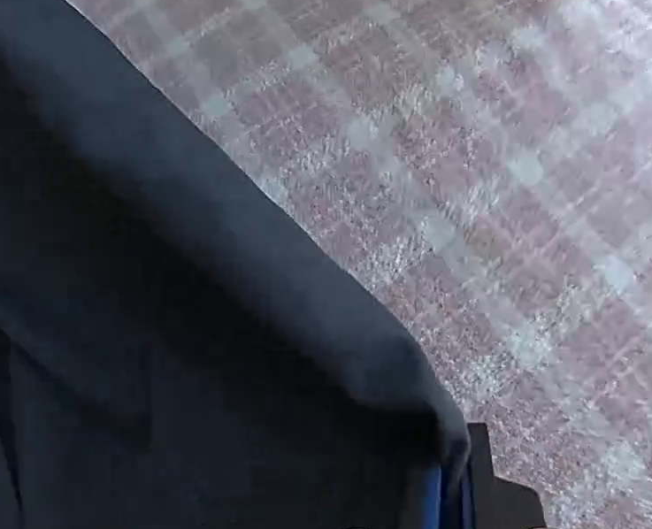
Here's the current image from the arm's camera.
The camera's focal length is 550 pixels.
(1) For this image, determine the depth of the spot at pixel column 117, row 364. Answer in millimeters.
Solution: 159
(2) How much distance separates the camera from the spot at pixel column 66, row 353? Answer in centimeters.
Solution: 16.1
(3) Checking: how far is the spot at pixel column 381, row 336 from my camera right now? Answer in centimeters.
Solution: 12.3
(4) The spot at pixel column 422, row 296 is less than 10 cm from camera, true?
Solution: no
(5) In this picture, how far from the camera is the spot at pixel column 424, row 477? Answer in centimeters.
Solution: 9.8
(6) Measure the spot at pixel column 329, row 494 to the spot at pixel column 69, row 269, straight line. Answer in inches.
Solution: 4.1
